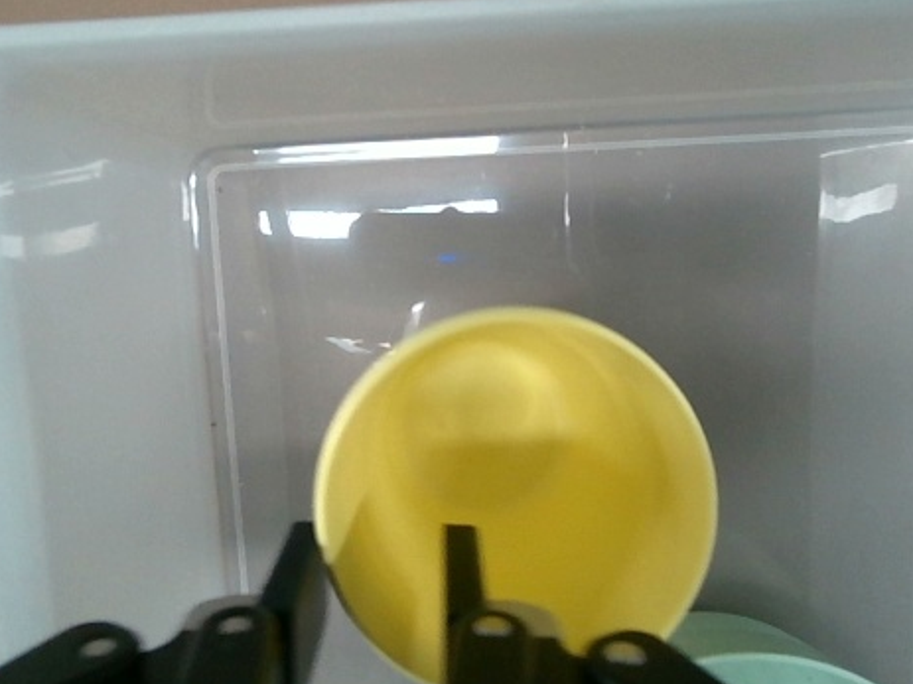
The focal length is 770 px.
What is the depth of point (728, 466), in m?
0.231
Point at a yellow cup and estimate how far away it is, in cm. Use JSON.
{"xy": [523, 422], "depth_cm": 20.8}
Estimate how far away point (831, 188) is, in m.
0.221
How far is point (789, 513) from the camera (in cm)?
23.1
